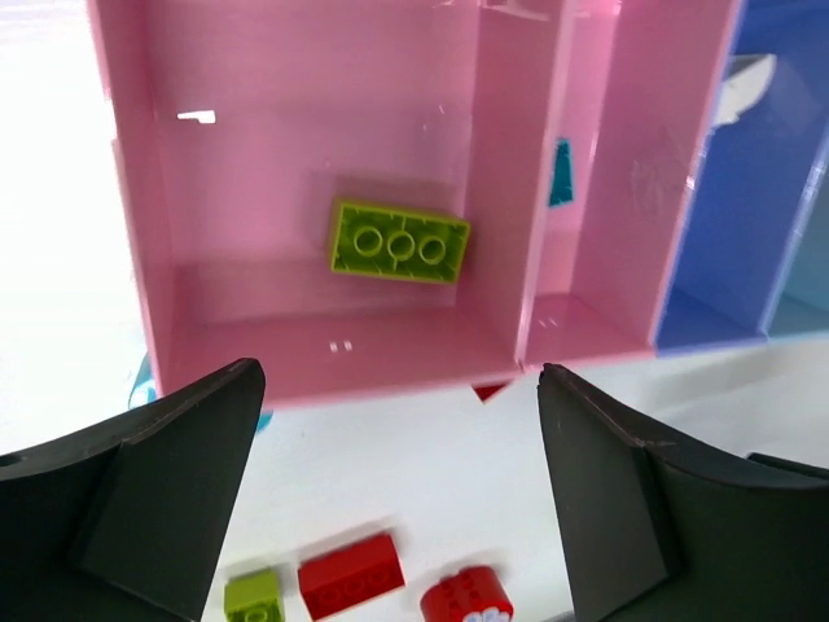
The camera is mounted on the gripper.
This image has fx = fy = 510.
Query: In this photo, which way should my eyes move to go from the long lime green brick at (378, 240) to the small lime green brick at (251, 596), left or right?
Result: Left
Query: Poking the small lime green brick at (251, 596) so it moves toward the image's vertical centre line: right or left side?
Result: Left
